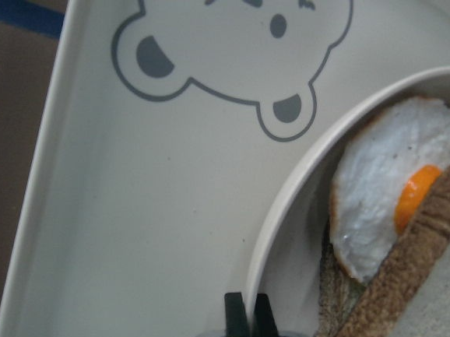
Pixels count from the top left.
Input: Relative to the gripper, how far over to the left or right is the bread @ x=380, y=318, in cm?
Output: I'd say 5.3 centimetres to the right.
